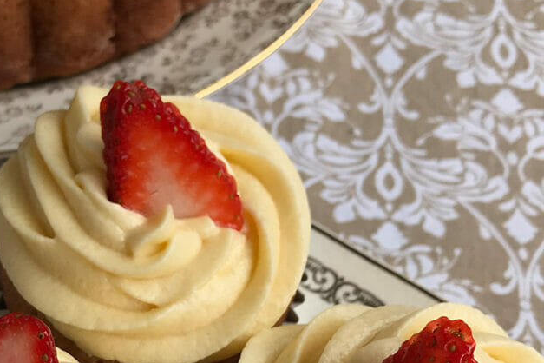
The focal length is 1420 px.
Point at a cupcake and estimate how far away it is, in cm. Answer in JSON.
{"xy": [151, 234], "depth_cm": 29.5}
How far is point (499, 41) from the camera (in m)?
0.415
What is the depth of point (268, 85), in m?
0.402
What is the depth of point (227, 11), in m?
0.391
